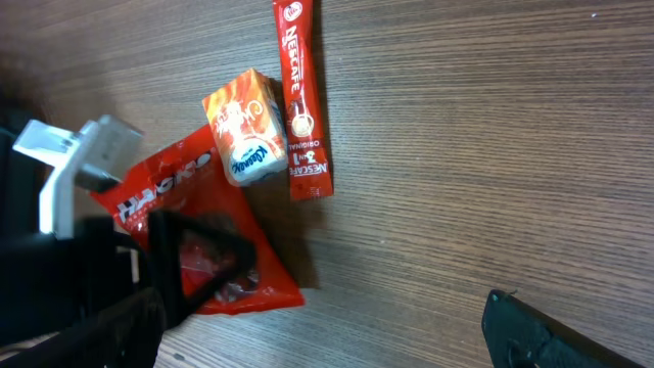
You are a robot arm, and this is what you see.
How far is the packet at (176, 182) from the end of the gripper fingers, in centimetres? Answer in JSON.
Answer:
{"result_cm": 21.5}
